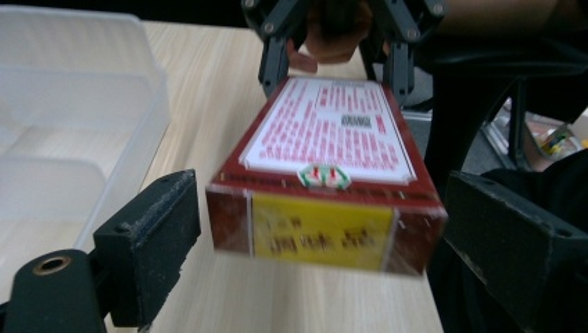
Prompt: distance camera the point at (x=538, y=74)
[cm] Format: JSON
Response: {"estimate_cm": 38.3}

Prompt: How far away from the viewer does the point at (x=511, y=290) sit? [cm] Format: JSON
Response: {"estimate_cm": 6.8}

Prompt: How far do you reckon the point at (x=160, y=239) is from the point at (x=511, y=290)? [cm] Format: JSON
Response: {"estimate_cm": 8.0}

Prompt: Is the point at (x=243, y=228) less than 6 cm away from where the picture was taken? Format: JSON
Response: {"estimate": false}

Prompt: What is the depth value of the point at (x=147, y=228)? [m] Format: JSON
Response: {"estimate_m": 0.063}

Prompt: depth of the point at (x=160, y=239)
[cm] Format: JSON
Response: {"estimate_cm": 6.8}

